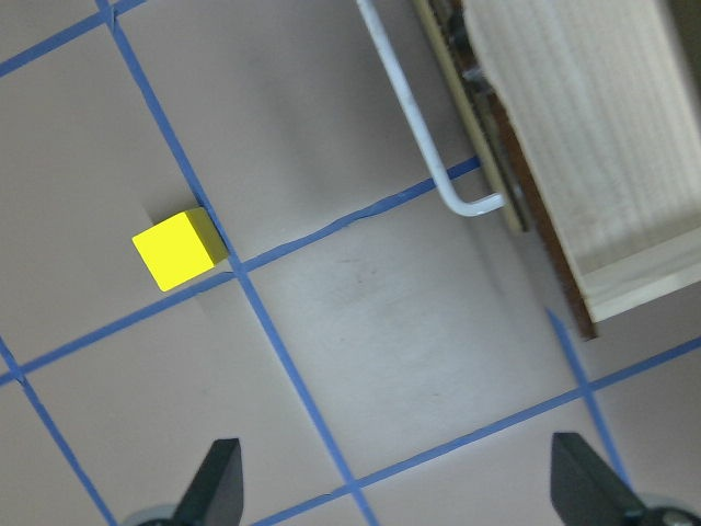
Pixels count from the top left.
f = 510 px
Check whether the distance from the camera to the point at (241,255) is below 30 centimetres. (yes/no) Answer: No
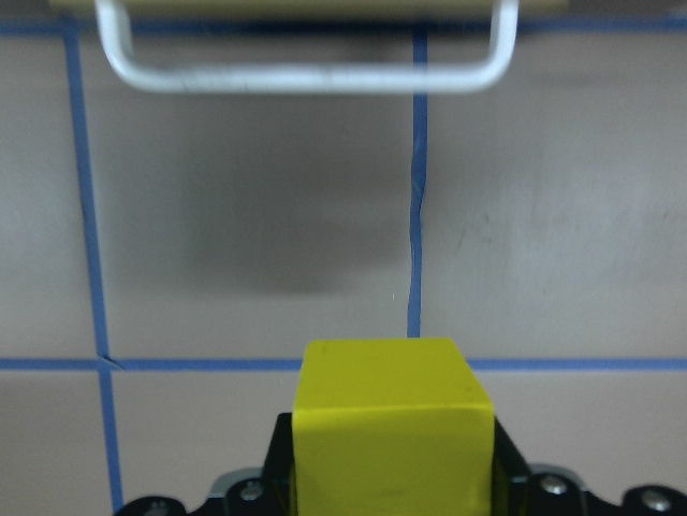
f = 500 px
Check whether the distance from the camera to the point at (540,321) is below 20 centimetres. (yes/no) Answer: No
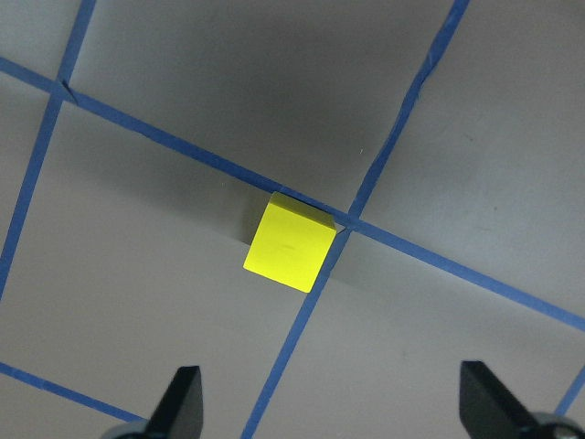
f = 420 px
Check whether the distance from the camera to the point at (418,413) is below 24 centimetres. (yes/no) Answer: No
